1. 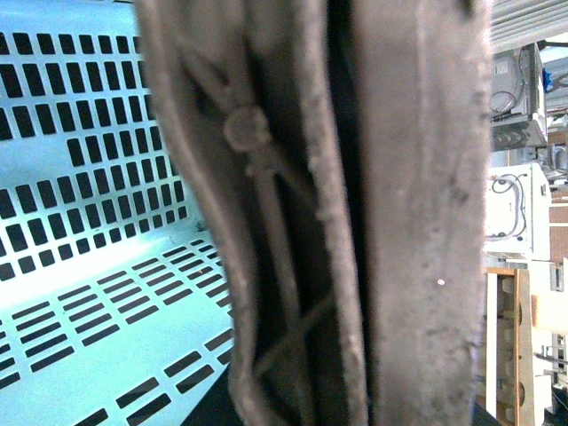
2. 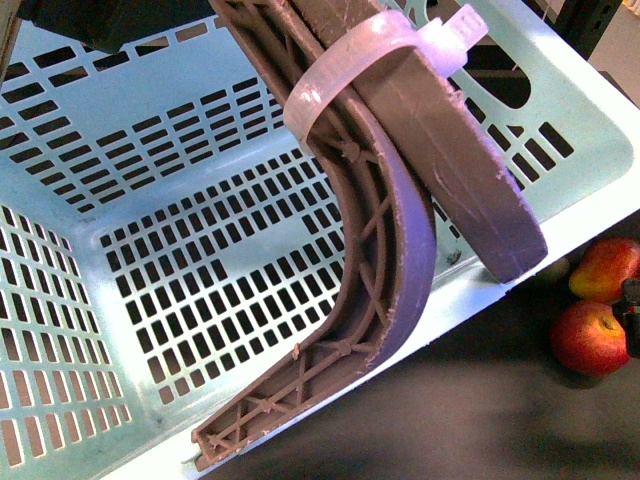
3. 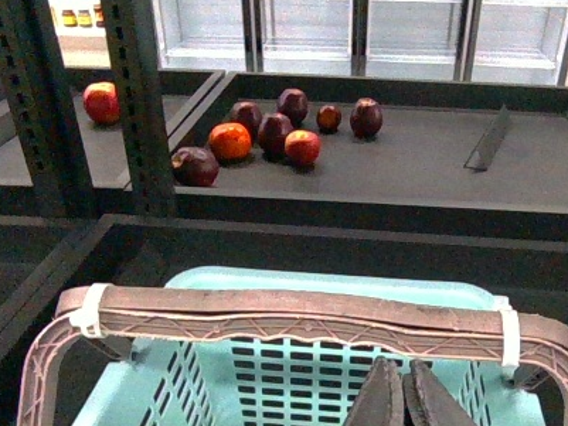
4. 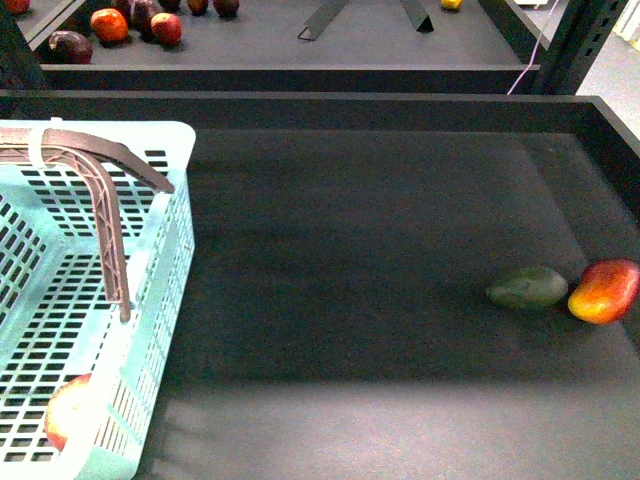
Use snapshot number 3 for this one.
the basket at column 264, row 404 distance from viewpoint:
54.8 centimetres.
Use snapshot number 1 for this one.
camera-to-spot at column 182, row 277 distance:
29.7 centimetres.
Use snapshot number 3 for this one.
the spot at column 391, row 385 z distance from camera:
8.7 centimetres.
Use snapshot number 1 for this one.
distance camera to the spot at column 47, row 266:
27.3 centimetres.
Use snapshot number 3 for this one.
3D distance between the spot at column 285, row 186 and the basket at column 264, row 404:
63.4 centimetres.
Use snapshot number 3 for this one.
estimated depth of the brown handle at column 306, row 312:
27.4 centimetres.
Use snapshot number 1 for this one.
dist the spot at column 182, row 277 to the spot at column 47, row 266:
10.2 centimetres.
